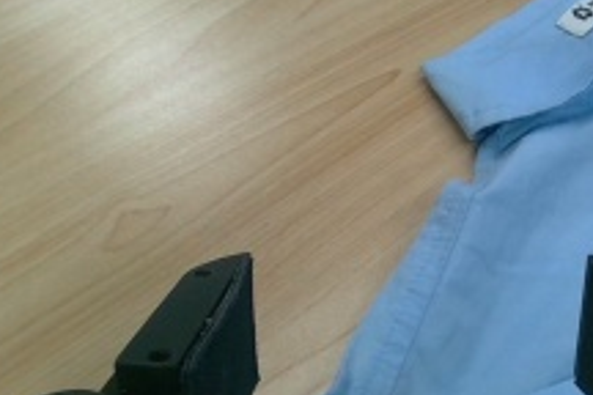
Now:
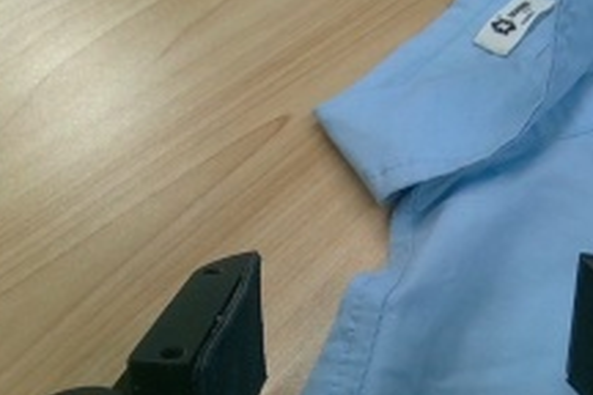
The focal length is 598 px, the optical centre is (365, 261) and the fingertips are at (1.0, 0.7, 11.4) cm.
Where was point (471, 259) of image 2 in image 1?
[541, 179]
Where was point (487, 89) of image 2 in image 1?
[564, 59]
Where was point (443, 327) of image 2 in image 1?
[515, 225]
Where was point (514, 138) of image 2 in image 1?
[581, 92]
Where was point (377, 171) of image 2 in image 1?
[470, 112]
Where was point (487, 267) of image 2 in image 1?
[553, 187]
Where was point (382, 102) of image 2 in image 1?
[477, 63]
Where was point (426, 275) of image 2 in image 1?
[506, 183]
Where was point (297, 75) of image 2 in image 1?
[407, 41]
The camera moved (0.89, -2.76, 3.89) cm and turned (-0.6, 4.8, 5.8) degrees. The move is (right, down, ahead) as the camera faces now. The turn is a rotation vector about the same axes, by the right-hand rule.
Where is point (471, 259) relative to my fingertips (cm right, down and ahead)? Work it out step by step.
In image 1: (541, 179)
Lens distortion: small
Without the rotation = (541, 179) rotated by (0.6, -4.8, -5.8) degrees = (479, 160)
Disparity in y = 160 - 259 = -99 px
Pixels from centre = 160 - 261 = -101 px
Depth = (focal length * move down - pixels from centre * move ahead) / disparity = (598 * (-2.76) - (-101) * 3.89) / (-99) = (-1650.48 - (-392.89)) / (-99) = -1257.59 / (-99) = 12.7 cm
Right of the camera = (x - centre x) * depth / focal length = (471 - 365) * 12.7 / 598 = 2.3 cm
Down from the camera = (y - centre y) * depth / focal length = (259 - 261) * 12.7 / 598 = 0.0 cm
From the fingertips = (right, down, depth) - fingertips = (2.3, 0.0, 12.7) - (1.0, 0.7, 11.4) = (1.3, -0.7, 1.3) cm
Would the fingertips close on that exact spot? no
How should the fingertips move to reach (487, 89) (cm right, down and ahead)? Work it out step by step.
In image 1: (564, 59)
Lens distortion: small
Without the rotation = (564, 59) rotated by (0.6, -4.8, -5.8) degrees = (489, 40)
Disparity in y = 40 - 89 = -49 px
Pixels from centre = 40 - 261 = -221 px
Depth = (focal length * move down - pixels from centre * move ahead) / disparity = (598 * (-2.76) - (-221) * 3.89) / (-49) = (-1650.48 - (-859.69)) / (-49) = -790.79 / (-49) = 16.1 cm
Right of the camera = (x - centre x) * depth / focal length = (487 - 365) * 16.1 / 598 = 3.3 cm
Down from the camera = (y - centre y) * depth / focal length = (89 - 261) * 16.1 / 598 = -4.6 cm
From the fingertips = (right, down, depth) - fingertips = (3.3, -4.6, 16.1) - (1.0, 0.7, 11.4) = (2.3, -5.3, 4.7) cm
Would the fingertips close on that exact spot? no
